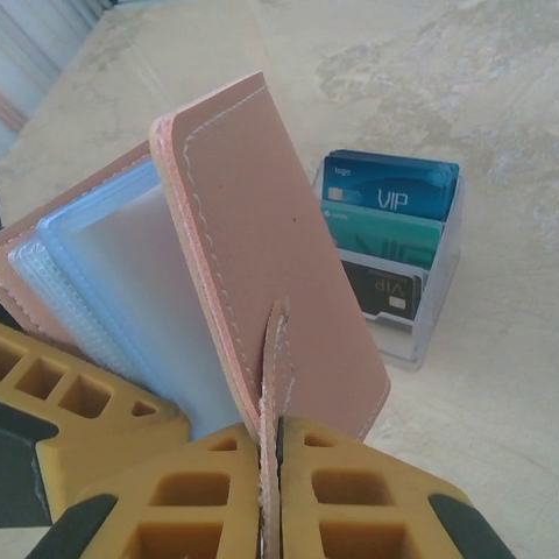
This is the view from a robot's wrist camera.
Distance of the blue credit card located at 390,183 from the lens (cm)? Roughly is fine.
31 cm
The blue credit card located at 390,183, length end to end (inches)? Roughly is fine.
4 in
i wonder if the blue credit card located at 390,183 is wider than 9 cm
no
